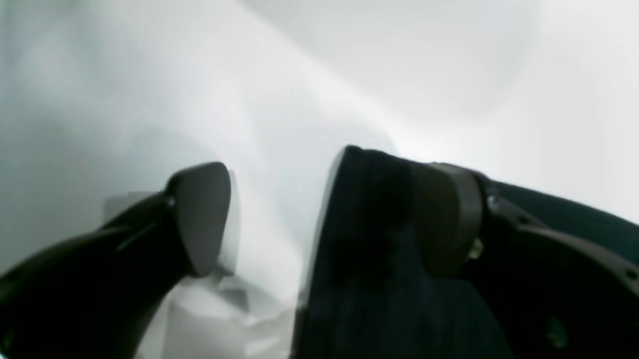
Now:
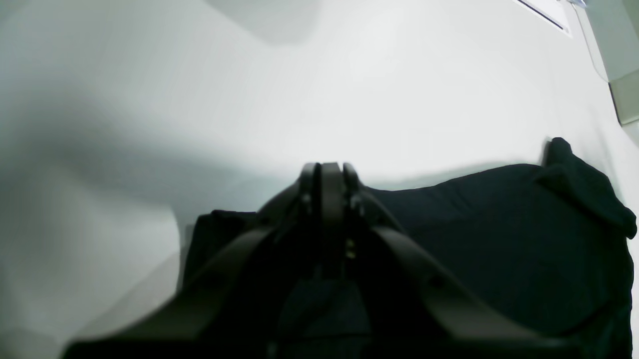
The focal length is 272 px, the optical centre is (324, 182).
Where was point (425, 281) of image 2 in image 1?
on the gripper
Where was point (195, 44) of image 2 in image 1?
[262, 152]
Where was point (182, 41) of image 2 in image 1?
[240, 148]
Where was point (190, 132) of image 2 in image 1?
[243, 341]
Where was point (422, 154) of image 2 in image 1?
out of view
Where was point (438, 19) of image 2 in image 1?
out of view
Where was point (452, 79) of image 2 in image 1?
out of view
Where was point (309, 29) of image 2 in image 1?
[496, 90]
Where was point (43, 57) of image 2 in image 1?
[21, 199]
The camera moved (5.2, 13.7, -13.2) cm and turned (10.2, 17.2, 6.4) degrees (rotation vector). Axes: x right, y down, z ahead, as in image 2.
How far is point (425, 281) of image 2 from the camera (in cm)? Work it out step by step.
Match in image 1: it moves with the camera, so can't triangulate
Depth ≈ 6.2 cm
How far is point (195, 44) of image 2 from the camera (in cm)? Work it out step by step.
Match in image 1: (262, 152)
Lens distortion: small
Without the rotation = (262, 152) rotated by (-10.2, -17.2, -6.4) degrees = (166, 213)
Disparity in y = 213 - 44 = 169 px
Pixels from centre = 213 - 182 = 31 px
Depth = (focal length · move down - pixels from centre · move ahead) / disparity = (272 · 13.7 - 31 · (-13.2)) / 169 = (3726.4 - (-409.2)) / 169 = 4135.6 / 169 = 24.5 cm
